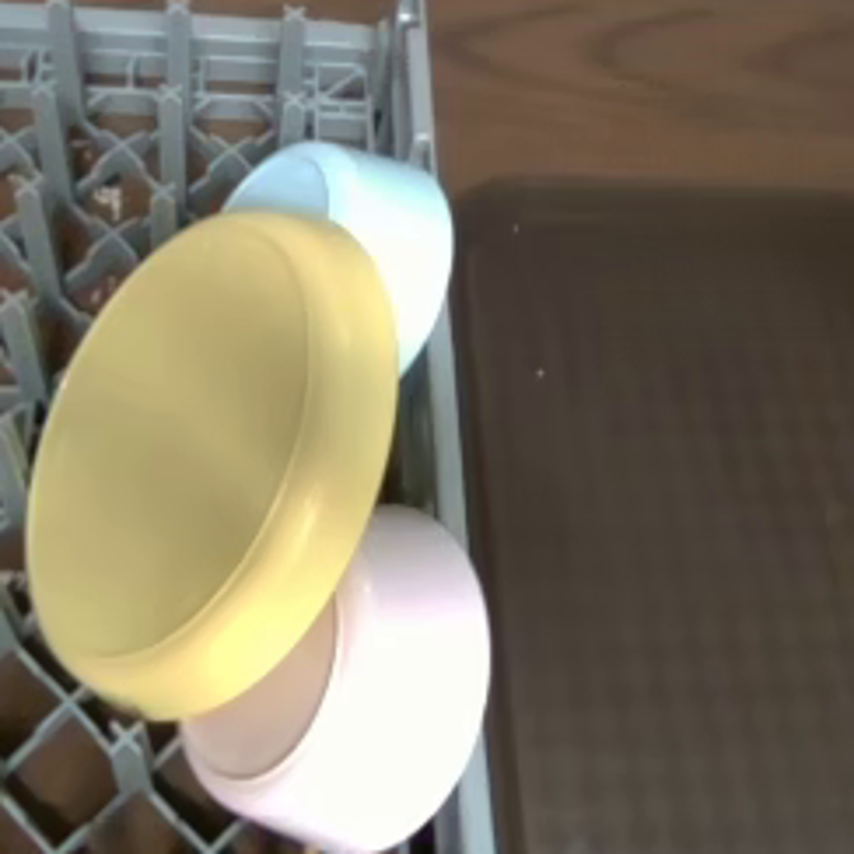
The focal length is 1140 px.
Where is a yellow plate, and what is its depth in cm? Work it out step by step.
Location: (218, 432)
Endpoints: (107, 693), (316, 223)
Apparent size = sqrt((316 - 107)^2 + (693 - 223)^2) = 514 px
True size: about 16.4 cm
Distance from the camera = focal length * true size / apparent size = 1140 * 16.4 / 514 = 36.4 cm
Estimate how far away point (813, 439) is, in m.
0.544
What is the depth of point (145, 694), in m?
0.349
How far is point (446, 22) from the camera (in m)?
0.660
